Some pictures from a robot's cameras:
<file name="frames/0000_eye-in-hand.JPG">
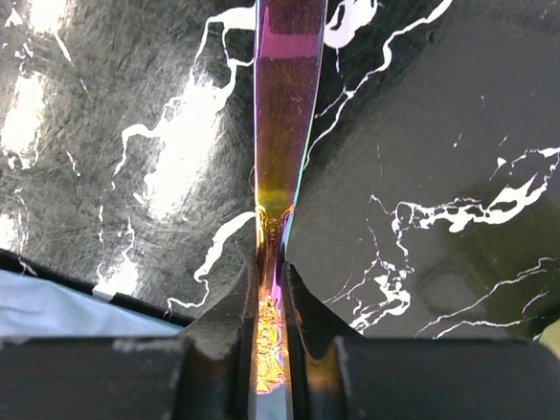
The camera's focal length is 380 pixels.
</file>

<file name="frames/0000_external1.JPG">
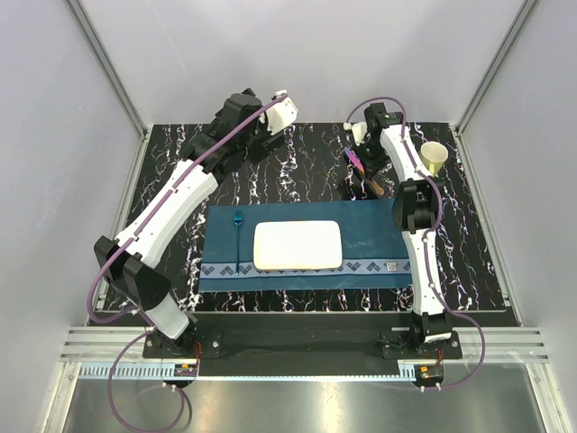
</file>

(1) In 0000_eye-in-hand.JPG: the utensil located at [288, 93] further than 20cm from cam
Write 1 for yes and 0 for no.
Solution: 0
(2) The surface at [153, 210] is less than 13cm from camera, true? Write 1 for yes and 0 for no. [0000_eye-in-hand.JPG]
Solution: 0
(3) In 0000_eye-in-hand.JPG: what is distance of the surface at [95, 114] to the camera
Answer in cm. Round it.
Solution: 14
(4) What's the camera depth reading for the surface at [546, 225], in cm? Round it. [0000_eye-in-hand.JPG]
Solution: 17
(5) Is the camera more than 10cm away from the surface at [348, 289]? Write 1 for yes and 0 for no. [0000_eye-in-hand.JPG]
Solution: 1
